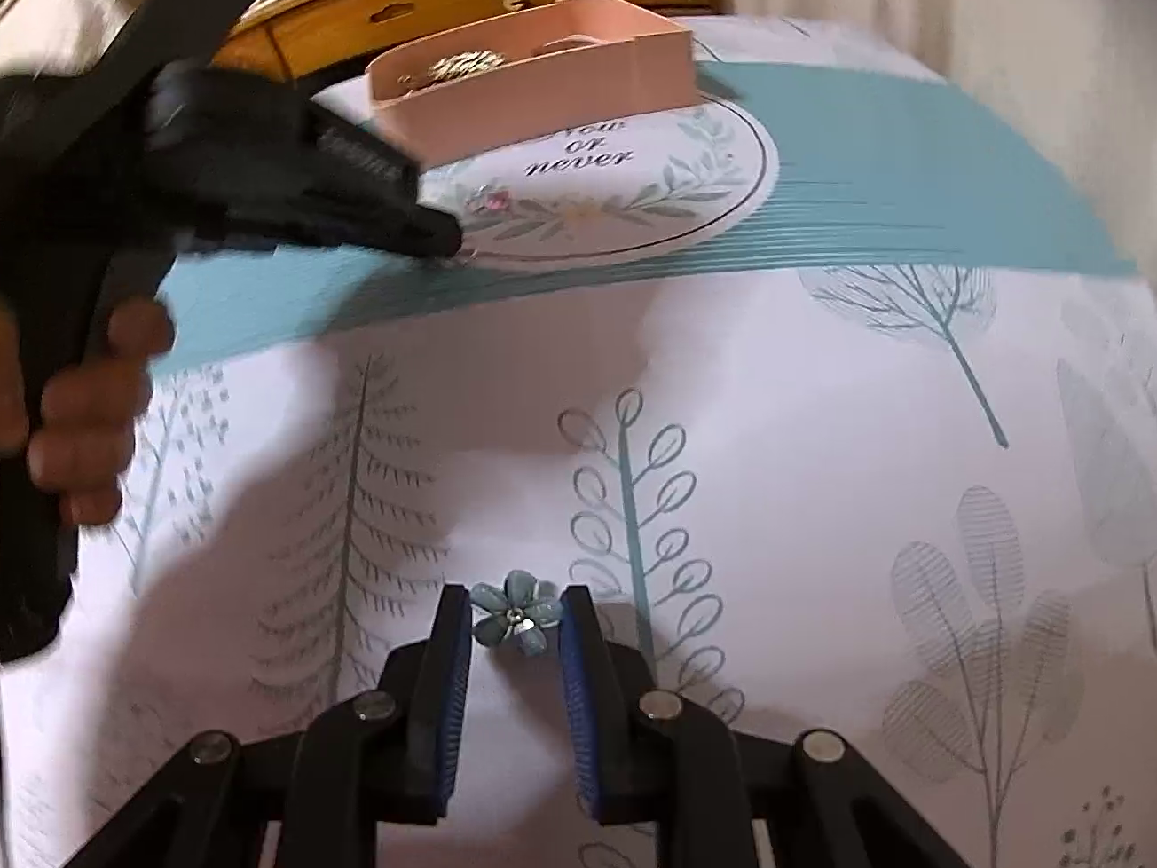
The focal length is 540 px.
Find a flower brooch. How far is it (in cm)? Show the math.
Pixel: (519, 611)
Edges: (512, 572), (520, 650)
Apparent size = √((520 − 512)² + (650 − 572)²) = 78 px
Real size ≈ 2.0 cm
Distance = focal length × real size ÷ apparent size = 540 × 2.0 ÷ 78 = 13.8 cm
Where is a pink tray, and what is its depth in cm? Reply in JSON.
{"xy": [583, 58], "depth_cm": 22.0}
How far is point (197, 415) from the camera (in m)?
0.20
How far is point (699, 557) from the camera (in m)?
0.13
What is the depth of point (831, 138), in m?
0.21
